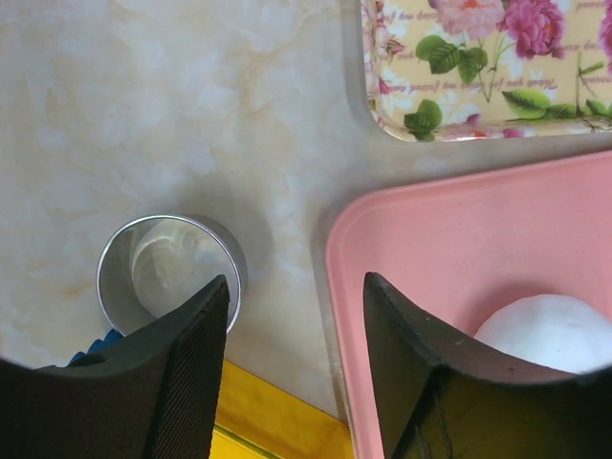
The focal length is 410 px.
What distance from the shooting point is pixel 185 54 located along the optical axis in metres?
0.219

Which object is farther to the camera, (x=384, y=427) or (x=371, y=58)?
(x=371, y=58)

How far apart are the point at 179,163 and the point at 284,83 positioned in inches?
2.82

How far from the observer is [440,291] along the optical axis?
0.747 feet

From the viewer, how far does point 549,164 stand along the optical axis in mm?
212

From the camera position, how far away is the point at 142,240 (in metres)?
0.228

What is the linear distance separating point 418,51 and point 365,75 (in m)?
0.036

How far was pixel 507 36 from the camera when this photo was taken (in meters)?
0.214

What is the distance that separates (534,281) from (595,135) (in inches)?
3.32

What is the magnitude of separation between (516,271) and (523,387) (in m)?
0.204

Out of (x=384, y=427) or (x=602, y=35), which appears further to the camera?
(x=602, y=35)

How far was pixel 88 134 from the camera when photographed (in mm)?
223

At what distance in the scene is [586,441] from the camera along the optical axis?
0.038 m

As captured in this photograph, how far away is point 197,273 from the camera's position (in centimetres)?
22.9

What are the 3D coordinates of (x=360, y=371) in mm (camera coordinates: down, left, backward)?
(80, -31, -233)

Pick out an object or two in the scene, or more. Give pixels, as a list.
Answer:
- silver ring cutter [168,268]

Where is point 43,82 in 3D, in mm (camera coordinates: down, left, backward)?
(-80, 143, -221)
